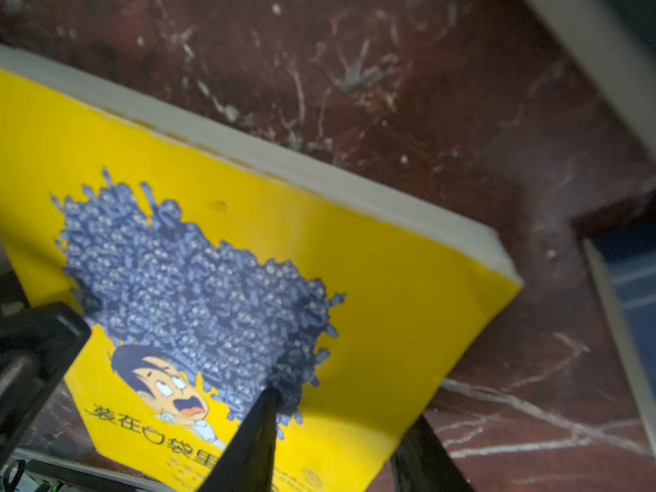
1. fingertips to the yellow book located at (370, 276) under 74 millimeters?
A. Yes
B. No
A. Yes
